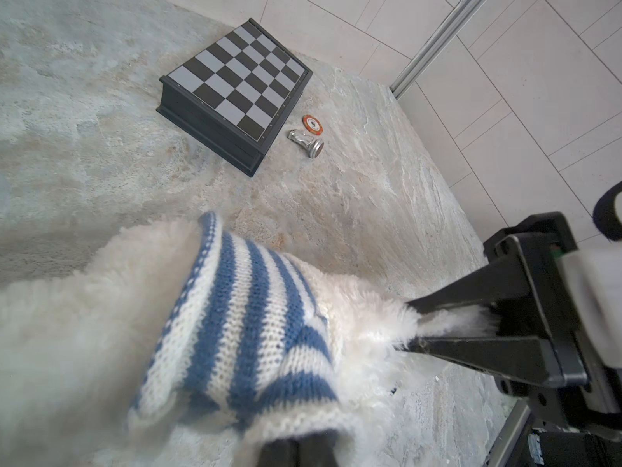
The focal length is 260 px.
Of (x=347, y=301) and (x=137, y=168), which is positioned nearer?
(x=347, y=301)

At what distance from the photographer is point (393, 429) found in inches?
10.87

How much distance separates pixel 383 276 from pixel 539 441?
308 mm

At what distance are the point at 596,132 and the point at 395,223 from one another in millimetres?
444

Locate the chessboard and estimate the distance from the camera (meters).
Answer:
(234, 92), 0.326 meters

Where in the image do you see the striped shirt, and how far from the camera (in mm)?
(243, 323), 78 mm

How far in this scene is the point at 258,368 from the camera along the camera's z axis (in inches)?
2.88

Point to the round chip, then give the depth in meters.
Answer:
(312, 123), 0.463 meters

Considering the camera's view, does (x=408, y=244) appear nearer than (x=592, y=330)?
No

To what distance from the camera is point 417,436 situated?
290mm

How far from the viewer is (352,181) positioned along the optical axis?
0.455 m

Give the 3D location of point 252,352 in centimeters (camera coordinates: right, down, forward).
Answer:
(-1.7, 3.3, 7.5)

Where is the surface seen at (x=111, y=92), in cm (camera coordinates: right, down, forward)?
(-21.2, -13.9, 27.3)

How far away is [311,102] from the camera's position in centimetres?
50.2

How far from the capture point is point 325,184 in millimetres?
410

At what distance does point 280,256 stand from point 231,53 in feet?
1.160

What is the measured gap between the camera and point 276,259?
10.6 cm

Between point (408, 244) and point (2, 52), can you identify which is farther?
point (408, 244)

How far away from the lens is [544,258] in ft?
0.455

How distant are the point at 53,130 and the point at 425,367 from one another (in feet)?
1.135
